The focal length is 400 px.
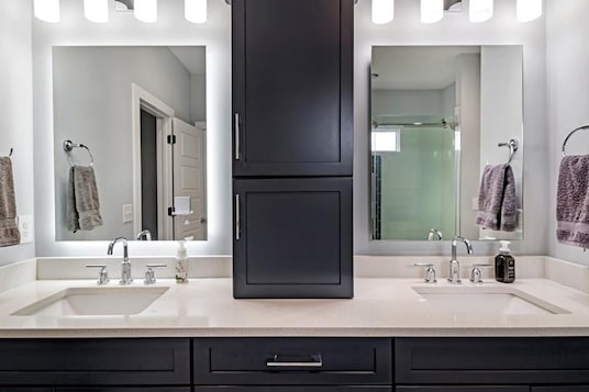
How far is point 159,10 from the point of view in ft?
6.38

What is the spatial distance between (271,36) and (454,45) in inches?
36.4

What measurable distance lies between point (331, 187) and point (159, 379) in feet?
2.89

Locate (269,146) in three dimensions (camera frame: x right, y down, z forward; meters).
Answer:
(-0.09, -0.19, 1.55)

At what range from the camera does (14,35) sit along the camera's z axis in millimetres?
1806

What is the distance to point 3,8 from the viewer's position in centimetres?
174

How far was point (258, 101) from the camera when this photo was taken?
1543 mm

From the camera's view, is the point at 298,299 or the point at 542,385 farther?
the point at 298,299

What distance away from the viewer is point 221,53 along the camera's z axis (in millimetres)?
1934

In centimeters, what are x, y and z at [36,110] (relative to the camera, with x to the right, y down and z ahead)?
(-122, -41, 193)

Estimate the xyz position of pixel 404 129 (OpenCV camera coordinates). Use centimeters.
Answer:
(52, -32, 189)

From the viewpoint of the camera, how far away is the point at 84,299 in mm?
1739

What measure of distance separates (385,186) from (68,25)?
1683 millimetres

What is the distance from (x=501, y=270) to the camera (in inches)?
71.2

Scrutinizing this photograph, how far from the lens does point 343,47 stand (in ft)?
5.05

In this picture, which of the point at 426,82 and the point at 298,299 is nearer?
the point at 298,299

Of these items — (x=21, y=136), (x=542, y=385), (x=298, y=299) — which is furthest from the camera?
(x=21, y=136)

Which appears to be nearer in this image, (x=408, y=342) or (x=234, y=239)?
(x=408, y=342)

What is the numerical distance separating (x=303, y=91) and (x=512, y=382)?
3.99 feet

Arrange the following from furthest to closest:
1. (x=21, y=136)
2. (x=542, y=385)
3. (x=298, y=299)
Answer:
1. (x=21, y=136)
2. (x=298, y=299)
3. (x=542, y=385)

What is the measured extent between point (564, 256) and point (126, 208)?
2022 millimetres

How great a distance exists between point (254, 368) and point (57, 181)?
1.35m

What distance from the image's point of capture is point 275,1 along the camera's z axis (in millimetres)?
1539
